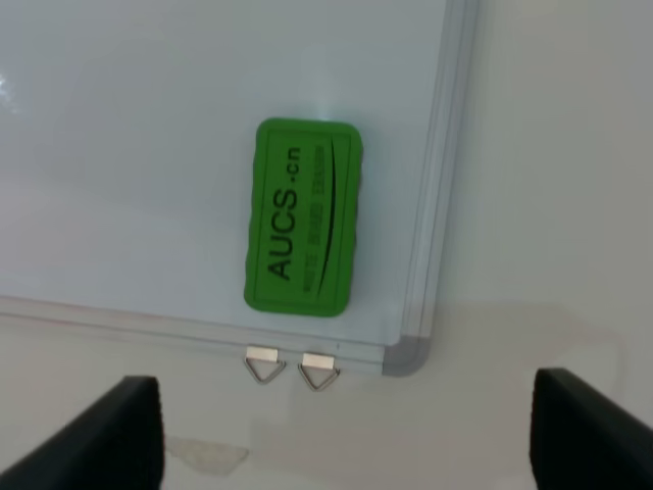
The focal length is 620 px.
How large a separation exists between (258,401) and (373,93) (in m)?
0.200

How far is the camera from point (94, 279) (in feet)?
1.263

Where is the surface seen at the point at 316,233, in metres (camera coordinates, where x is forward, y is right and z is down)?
(0.351, -0.007, -0.007)

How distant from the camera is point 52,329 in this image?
1.278ft

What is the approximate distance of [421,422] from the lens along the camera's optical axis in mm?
383

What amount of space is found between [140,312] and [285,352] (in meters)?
0.093

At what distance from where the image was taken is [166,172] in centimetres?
37.6

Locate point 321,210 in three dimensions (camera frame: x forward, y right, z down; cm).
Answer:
(35.0, -0.4, -1.9)

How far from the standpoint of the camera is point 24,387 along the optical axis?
393 mm

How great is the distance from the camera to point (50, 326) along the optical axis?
0.390 metres

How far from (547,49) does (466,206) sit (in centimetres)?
10.0

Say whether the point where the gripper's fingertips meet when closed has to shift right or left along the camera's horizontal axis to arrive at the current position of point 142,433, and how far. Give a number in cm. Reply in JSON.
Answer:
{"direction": "left", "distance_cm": 3.4}

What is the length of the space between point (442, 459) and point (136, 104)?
283 millimetres

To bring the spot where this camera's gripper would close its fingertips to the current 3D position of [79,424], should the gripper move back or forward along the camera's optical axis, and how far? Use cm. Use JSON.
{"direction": "back", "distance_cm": 2.4}

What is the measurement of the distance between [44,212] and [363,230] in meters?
0.195

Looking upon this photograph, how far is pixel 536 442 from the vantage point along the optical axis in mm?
117

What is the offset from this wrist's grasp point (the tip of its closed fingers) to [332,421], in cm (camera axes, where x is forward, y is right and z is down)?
(26.5, -0.1, 7.9)

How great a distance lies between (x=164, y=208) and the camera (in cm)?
37.8

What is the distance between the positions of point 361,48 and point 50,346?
0.263 meters

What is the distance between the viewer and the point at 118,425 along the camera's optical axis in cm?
9.8

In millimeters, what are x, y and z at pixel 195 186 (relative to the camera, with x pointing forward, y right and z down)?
(376, -81, -36)

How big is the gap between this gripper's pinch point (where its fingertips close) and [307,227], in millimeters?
235
